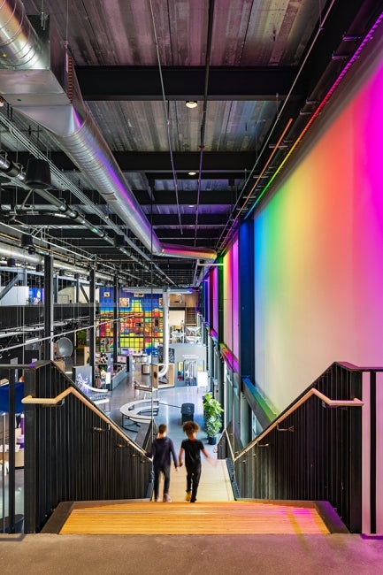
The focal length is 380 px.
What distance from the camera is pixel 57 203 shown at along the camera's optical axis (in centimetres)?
673

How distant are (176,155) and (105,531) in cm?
518

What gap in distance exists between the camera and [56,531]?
217 cm

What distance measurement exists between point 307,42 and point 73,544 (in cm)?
429

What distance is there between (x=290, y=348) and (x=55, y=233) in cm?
913

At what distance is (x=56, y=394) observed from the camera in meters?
2.49

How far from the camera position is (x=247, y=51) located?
3598mm

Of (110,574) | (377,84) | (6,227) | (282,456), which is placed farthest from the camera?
(6,227)

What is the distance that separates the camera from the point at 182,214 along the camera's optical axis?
10.6 metres

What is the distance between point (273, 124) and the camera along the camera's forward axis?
15.3 feet

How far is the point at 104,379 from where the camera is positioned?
2045cm

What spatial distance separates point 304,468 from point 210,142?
4609mm

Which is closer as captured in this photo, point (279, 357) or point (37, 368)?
point (37, 368)

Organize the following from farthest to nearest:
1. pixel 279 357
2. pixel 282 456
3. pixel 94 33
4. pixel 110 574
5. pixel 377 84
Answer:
pixel 279 357 → pixel 282 456 → pixel 94 33 → pixel 377 84 → pixel 110 574

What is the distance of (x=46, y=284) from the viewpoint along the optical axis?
39.9 ft

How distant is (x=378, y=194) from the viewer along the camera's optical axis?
2811mm

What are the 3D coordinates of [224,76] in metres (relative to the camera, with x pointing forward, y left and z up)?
(3.80, -0.33, 2.13)

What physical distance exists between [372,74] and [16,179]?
4.58 meters

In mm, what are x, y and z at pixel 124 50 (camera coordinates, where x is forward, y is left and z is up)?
(3557, 636, 2237)

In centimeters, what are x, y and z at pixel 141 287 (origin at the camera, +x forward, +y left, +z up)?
(2367, 312, -3)

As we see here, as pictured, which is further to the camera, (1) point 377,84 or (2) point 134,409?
(2) point 134,409

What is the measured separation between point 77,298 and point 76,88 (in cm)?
1797
